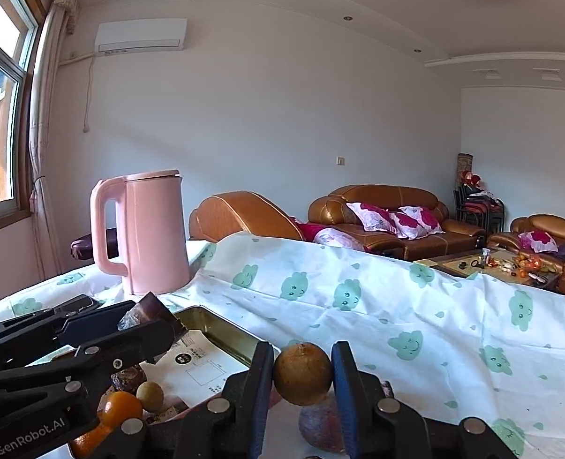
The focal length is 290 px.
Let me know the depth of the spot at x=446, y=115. Approximately 12.3 feet.
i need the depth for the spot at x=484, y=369 Approximately 0.8 feet.
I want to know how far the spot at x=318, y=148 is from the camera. Approximately 9.5 feet.
